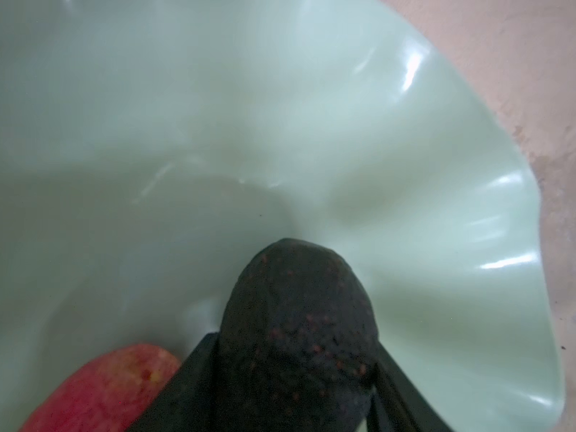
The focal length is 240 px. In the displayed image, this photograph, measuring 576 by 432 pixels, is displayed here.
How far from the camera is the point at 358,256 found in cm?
12.4

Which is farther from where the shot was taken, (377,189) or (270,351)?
(377,189)

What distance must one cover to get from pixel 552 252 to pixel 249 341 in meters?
0.223

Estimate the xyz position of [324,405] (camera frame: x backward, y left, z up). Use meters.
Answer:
(-0.066, -0.010, -0.047)

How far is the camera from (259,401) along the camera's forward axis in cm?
6.7

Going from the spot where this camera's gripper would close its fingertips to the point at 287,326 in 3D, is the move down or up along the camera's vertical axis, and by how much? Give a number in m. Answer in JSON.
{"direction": "up", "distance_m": 0.020}

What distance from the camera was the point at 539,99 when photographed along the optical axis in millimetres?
154

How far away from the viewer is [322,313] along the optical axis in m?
0.072

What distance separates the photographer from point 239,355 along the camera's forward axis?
0.235 feet

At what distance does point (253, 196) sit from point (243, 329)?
0.052m

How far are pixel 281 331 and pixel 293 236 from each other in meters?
0.055

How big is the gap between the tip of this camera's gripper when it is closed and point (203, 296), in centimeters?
4.9

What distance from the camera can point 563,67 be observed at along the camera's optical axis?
0.508 feet

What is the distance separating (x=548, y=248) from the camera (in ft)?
0.555

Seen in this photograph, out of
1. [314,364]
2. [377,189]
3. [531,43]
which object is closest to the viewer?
[314,364]

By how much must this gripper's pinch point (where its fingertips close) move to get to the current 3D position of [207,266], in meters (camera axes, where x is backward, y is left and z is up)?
(-0.020, 0.038, 0.026)

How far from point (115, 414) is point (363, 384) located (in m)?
0.076

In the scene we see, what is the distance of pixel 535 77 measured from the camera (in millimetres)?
151

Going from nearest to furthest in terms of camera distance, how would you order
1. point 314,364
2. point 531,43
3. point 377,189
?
point 314,364, point 377,189, point 531,43

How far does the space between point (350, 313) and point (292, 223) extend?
0.050m

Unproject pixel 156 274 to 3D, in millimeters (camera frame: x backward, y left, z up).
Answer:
(-110, 59, -24)

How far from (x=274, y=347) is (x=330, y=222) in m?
0.063

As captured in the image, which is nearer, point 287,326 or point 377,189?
point 287,326

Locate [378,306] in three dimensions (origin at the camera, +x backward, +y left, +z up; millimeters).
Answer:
(-130, -48, -45)

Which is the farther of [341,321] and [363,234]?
[363,234]

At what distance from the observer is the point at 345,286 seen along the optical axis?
79 millimetres

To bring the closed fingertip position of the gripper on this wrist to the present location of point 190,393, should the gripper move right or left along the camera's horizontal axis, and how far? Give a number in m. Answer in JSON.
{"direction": "left", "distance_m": 0.027}
